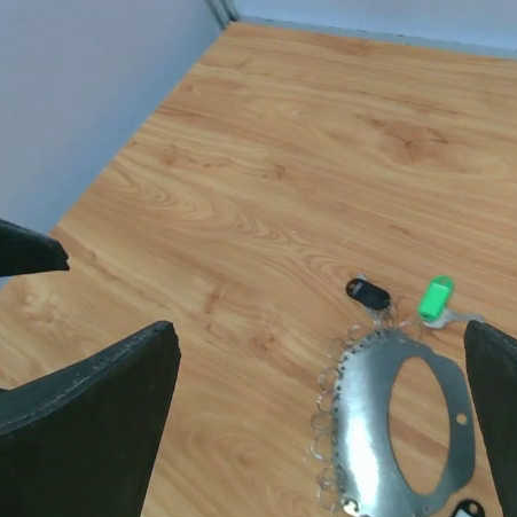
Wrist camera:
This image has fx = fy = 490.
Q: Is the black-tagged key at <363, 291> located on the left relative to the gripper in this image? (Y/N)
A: N
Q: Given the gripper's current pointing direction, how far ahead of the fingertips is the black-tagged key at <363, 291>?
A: approx. 212 mm
